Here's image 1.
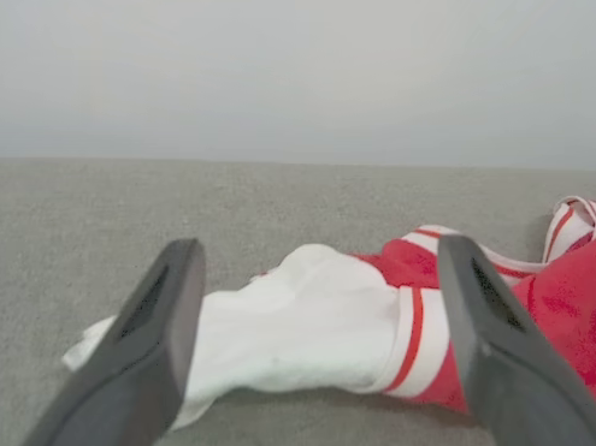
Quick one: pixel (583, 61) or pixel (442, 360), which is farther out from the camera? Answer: Pixel (583, 61)
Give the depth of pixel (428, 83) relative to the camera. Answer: Roughly 0.501 metres
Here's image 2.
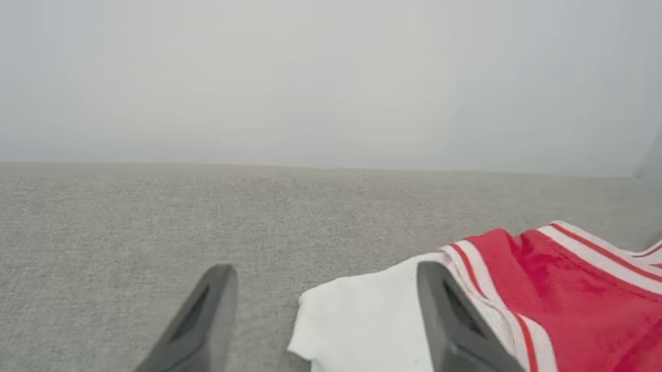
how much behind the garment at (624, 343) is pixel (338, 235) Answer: Roughly 0.063 metres
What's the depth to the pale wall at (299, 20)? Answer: Roughly 0.416 metres
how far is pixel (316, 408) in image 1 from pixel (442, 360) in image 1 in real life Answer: Roughly 0.057 metres
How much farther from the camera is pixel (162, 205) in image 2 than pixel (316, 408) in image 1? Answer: 0.044 metres
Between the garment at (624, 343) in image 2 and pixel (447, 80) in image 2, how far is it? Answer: Roughly 0.336 metres
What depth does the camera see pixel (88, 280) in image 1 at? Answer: Roughly 0.269 metres
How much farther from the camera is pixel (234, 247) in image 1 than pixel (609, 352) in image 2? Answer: 0.095 metres
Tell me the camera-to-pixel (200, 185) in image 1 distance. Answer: Roughly 0.333 metres
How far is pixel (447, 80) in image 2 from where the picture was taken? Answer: Roughly 0.487 metres
